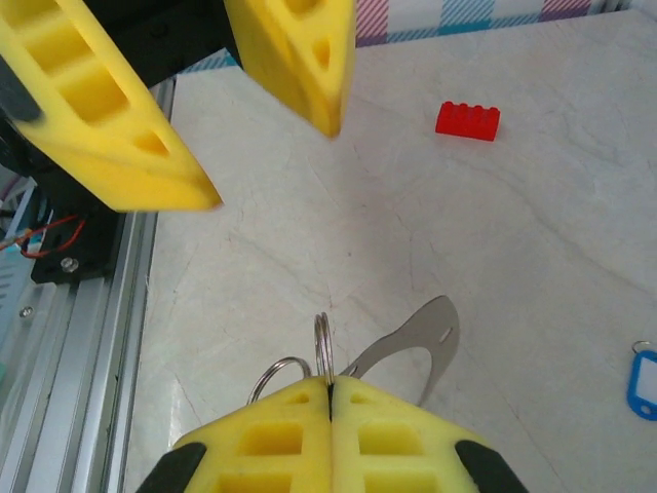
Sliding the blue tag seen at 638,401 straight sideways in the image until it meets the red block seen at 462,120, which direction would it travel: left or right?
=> Left.
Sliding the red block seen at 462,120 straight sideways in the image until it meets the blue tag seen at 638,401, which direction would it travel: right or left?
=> Right.
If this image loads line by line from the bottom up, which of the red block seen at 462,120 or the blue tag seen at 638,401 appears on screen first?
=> The blue tag.
